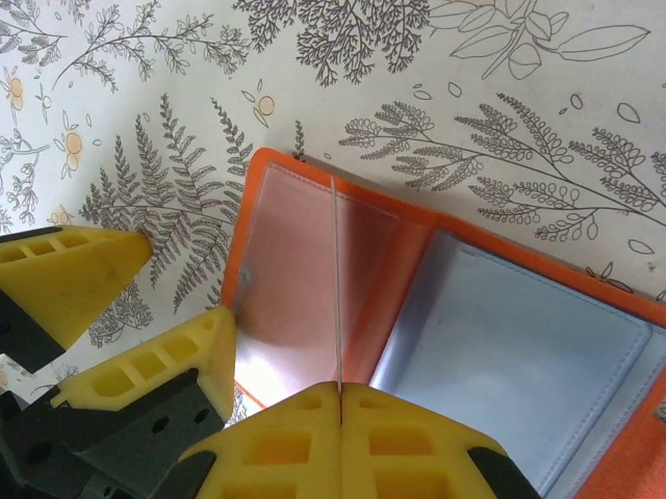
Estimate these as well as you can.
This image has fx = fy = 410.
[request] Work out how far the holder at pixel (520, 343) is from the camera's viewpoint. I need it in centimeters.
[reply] Approximately 12.4cm
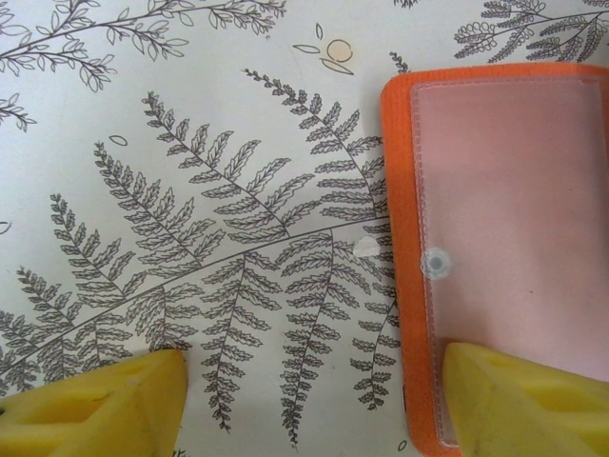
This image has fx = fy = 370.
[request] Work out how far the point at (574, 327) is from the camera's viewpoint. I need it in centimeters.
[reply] Approximately 9.7cm
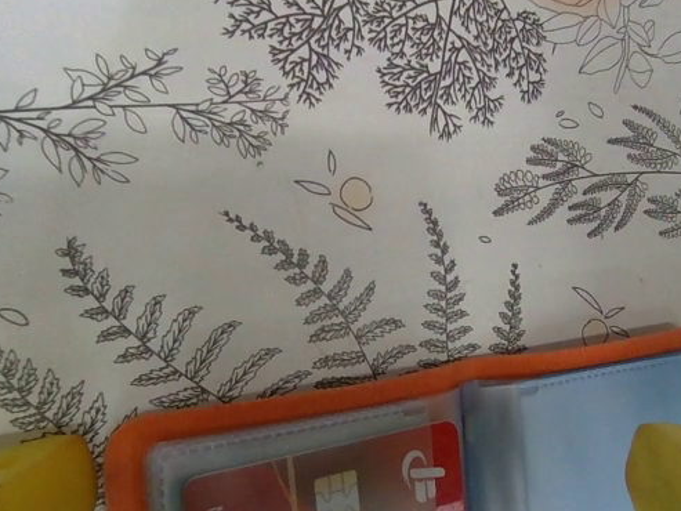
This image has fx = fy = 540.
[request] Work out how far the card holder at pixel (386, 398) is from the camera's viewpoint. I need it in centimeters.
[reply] Approximately 11.0cm
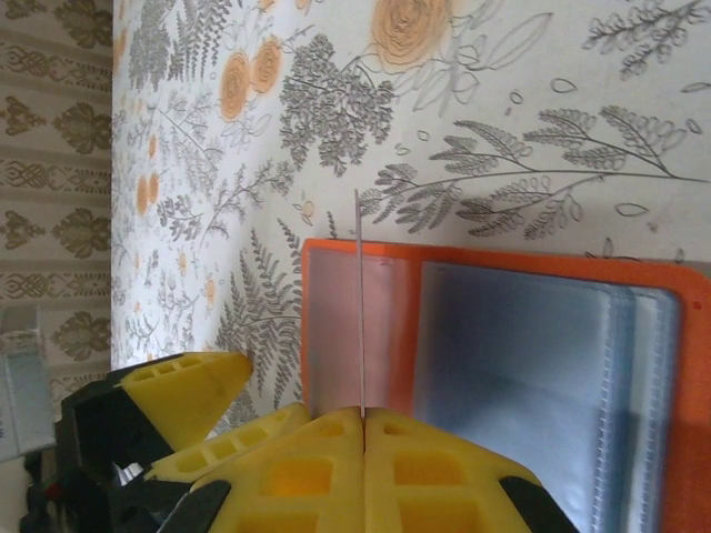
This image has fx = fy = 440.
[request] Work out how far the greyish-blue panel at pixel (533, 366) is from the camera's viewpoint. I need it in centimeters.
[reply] Approximately 10.7cm
